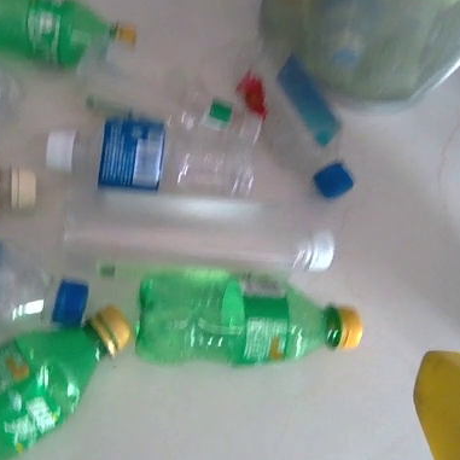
how much up/down does the arm need to go, in the gripper frame, to face the glowing crushed green plastic bottle at pixel (42, 27) straight on
[millimeters] Return JSON. Count down as positive.
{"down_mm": -31}
Is the gripper going to be short of the glowing crushed green plastic bottle at pixel (42, 27) even after moving 100 mm in the direction it points? Return JSON.
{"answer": true}
Sideways move to line up with the glowing crushed green plastic bottle at pixel (42, 27), please. [millimeters] Return JSON. Positive means right.
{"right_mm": -121}
